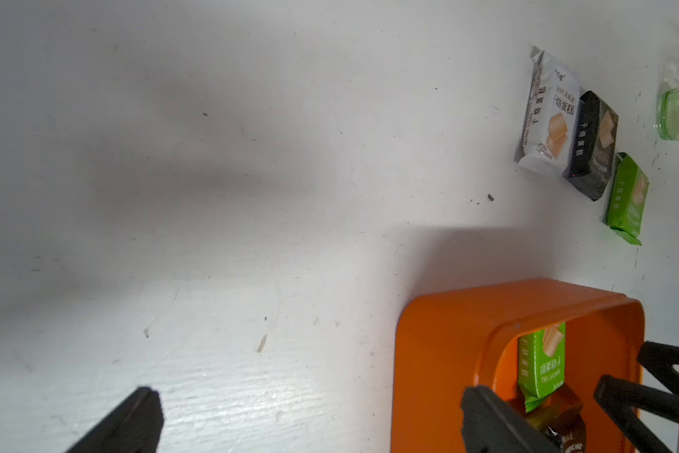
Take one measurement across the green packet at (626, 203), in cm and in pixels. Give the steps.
Physical size ≈ 7.5 cm
Edge pixels: (623, 238), (632, 159)
Size in the image = √((632 − 623)² + (238 − 159)²) = 80 px
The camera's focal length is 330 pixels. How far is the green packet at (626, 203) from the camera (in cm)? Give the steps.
Distance from the camera = focal length × physical size ÷ size in the image = 330 × 7.5 ÷ 80 = 30.9 cm
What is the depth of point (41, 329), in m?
0.12
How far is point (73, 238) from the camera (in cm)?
11.9
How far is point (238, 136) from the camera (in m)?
0.15
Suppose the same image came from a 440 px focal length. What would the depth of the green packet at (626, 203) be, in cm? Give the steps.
Distance from the camera = focal length × physical size ÷ size in the image = 440 × 7.5 ÷ 80 = 41.2 cm
